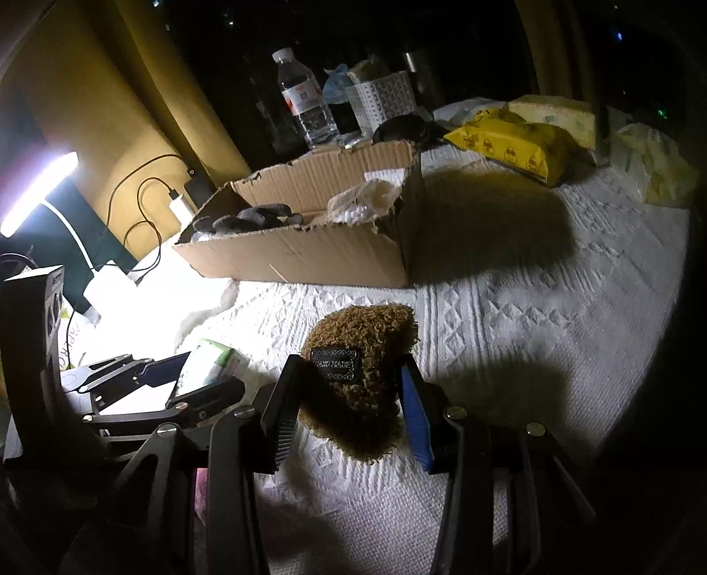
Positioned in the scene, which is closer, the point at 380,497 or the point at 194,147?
the point at 380,497

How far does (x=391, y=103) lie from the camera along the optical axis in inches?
15.72

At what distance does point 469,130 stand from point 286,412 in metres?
0.33

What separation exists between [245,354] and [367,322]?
0.14 m

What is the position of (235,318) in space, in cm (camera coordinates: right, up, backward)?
(-10.9, -2.9, -24.6)

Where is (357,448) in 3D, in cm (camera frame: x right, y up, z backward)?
(0.3, -6.6, -10.0)

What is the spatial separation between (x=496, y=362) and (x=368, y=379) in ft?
0.28

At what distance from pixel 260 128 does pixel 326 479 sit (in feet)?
1.97

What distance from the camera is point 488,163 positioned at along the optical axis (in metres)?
0.28

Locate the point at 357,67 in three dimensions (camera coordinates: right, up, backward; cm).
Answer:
(1.4, 38.2, -35.7)

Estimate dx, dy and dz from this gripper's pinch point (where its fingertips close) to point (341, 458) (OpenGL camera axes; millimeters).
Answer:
(-6, -59, -5)

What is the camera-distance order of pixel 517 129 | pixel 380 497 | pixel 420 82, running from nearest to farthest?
pixel 380 497
pixel 517 129
pixel 420 82

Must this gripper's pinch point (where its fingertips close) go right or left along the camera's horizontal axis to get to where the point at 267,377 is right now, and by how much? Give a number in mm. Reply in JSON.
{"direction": "left", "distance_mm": 61}

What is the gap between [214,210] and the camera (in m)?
0.33

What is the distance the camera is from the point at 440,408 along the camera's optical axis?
0.256 feet

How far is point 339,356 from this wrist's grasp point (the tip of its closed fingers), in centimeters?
1.7

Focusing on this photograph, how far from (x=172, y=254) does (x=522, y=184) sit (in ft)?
1.80

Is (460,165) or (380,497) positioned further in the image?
(460,165)

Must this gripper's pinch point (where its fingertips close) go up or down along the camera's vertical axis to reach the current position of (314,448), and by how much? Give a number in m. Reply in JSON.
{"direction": "down", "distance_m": 0.059}

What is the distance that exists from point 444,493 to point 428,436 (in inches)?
2.96

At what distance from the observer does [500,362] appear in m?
0.14

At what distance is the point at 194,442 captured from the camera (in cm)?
6.4

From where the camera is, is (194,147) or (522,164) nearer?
(522,164)

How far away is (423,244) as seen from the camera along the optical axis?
0.742 feet

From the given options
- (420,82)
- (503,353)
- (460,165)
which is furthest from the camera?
(420,82)

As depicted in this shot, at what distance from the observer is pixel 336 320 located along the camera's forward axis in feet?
0.43

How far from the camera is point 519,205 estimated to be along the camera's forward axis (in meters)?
0.22
